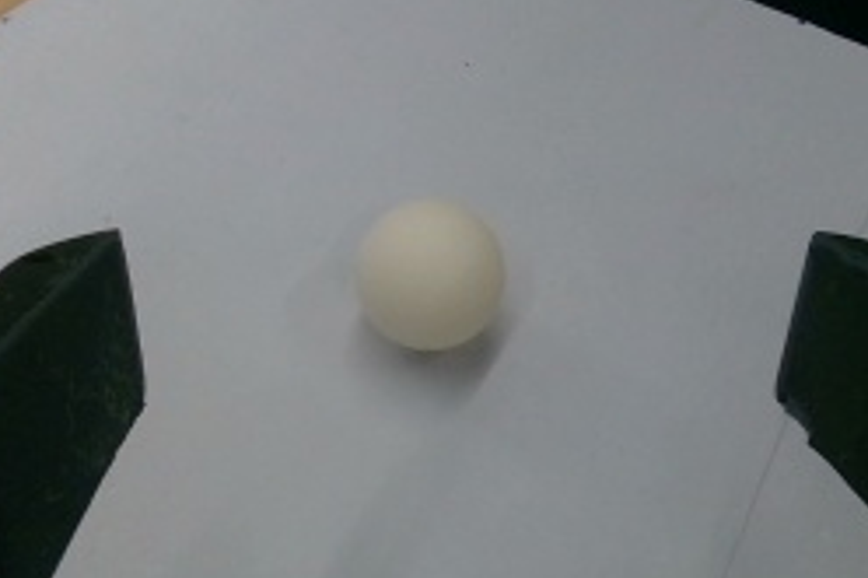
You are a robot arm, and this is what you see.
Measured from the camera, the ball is 18.6 cm away.
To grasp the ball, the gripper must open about 3.8 cm.
